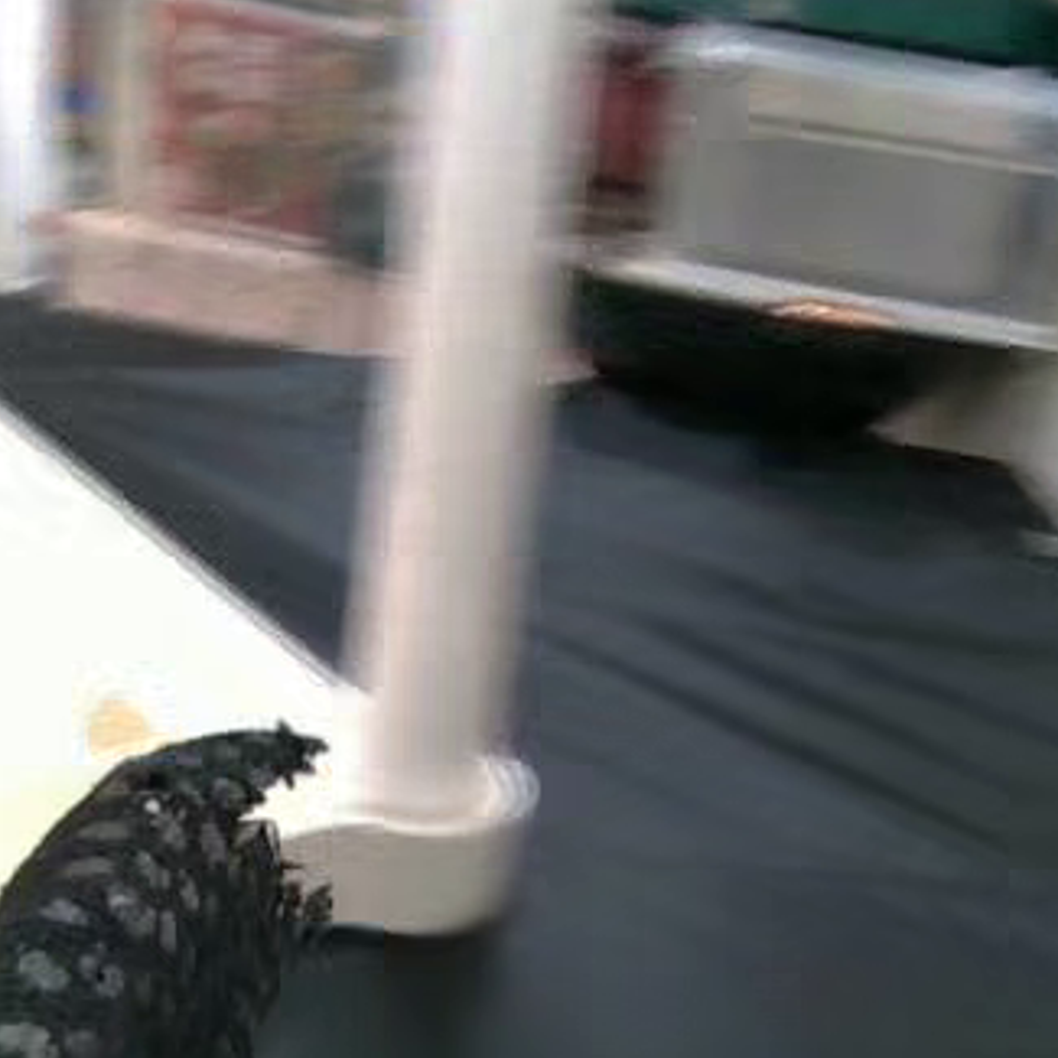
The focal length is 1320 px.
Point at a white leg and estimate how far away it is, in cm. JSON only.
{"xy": [457, 434], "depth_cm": 30.4}
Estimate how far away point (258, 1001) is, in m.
0.09
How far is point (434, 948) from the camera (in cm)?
36.1
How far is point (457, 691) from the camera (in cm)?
33.7
